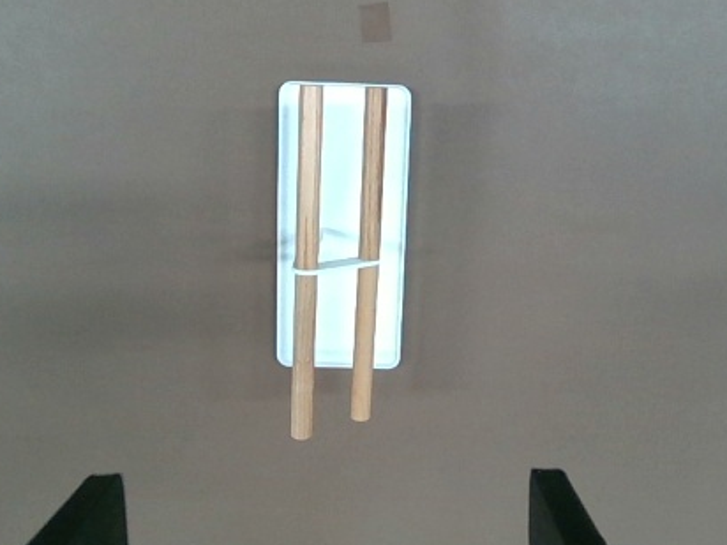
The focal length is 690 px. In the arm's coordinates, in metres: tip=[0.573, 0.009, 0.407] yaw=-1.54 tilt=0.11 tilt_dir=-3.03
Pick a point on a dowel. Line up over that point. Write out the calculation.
Dowel: pixel (374, 96)
Going straight down, the gripper lands at: (356, 204)
Offset right in the picture ≈ 0.016 m
Offset up in the picture ≈ 0.089 m
Picture right, in the arm's axes = (cos(yaw), sin(yaw)) = (cos(-1.54), sin(-1.54)) = (0.031, -1.000)
Picture up, in the arm's axes = (-sin(yaw), cos(yaw)) = (1.000, 0.031)
Move = offset right * picture right + offset up * picture up = 0.016 * (0.031, -1.000) + 0.089 * (1.000, 0.031) = (0.089, -0.013) m
Goal = tip + move = (0.573, 0.009) + (0.089, -0.013) = (0.662, -0.004) m
Length of the move = sqrt(0.089^2 + (-0.013)^2) = 0.090 m
Lined up before the move (within 0.02 m)? 0.090 >= 0.02, so no
